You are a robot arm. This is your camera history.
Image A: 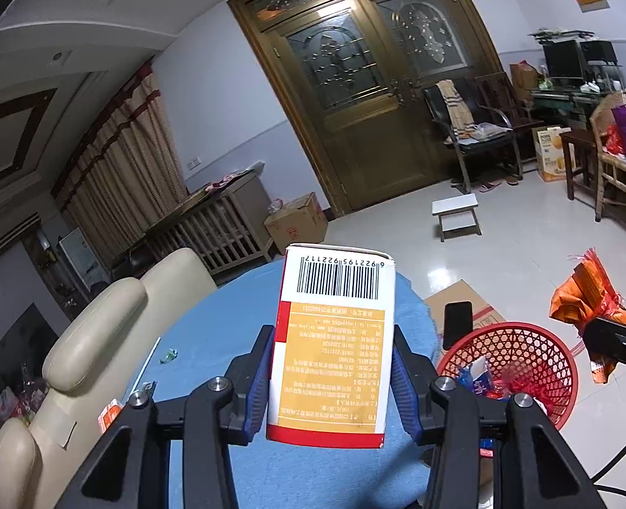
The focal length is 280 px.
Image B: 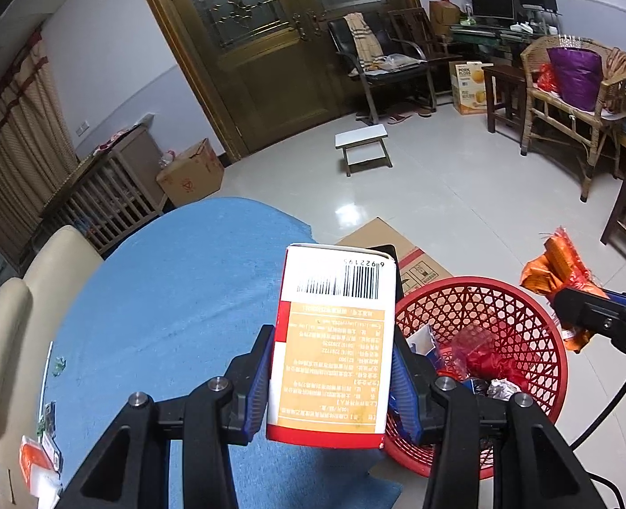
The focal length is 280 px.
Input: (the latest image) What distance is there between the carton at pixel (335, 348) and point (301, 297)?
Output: The 3D distance between the carton at pixel (335, 348) and point (301, 297) comes to 0.02 metres.
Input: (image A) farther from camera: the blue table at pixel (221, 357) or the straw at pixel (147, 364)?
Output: Comparing the blue table at pixel (221, 357) with the straw at pixel (147, 364), the object at greater depth is the straw.
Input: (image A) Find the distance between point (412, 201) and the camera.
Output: In camera coordinates, point (412, 201) has a depth of 2.39 metres.
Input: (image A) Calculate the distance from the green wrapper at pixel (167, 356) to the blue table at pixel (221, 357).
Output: The segment joining the green wrapper at pixel (167, 356) and the blue table at pixel (221, 357) has a length of 0.23 metres.
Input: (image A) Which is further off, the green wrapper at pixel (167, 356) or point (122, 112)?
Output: In terms of distance to the camera, between the green wrapper at pixel (167, 356) and point (122, 112) the larger belongs to point (122, 112).
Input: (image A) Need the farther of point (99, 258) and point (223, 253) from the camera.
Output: Comparing how far point (99, 258) and point (223, 253) are from the camera, the farther is point (99, 258).
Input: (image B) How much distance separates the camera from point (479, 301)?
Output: The camera is separated from point (479, 301) by 0.30 metres.
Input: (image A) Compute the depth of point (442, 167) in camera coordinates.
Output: The distance from the camera to point (442, 167) is 2.44 metres.
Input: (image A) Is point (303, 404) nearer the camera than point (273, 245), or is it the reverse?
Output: Out of point (303, 404) and point (273, 245), closest to the camera is point (303, 404).
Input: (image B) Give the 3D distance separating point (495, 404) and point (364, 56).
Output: The straight-line distance between point (495, 404) and point (364, 56) is 2.45 metres.
